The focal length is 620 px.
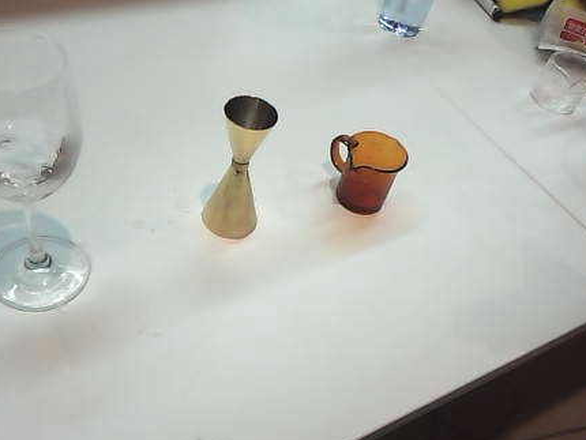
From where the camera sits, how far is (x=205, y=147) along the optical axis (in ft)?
2.087

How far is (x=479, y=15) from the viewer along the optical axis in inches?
37.62

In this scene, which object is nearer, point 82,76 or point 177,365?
point 177,365

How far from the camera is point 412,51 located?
0.848m

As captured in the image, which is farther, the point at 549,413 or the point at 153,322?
the point at 549,413

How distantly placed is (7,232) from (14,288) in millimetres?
62

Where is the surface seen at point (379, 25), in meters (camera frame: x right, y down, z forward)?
(0.120, -0.272, 0.877)

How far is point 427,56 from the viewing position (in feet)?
2.777

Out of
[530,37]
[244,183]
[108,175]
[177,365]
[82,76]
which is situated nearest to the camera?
[177,365]

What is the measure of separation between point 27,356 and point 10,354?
0.012 metres

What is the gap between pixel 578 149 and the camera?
0.764 meters

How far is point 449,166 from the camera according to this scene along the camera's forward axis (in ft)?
2.279

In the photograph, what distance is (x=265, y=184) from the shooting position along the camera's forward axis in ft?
2.021

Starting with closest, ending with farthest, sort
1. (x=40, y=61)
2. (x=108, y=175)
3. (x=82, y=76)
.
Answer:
(x=40, y=61), (x=108, y=175), (x=82, y=76)

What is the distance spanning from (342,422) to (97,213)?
27.8 centimetres

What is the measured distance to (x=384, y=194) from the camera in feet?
1.982

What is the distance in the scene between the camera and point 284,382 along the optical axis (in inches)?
18.64

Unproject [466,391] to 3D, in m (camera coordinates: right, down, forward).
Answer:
(0.142, 0.141, 0.513)

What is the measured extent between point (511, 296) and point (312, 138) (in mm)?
261

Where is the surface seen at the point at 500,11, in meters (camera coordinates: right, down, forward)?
(0.310, -0.312, 0.951)

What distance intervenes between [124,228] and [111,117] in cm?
15.3

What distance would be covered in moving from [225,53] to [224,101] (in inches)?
3.75

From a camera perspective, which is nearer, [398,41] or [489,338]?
[489,338]
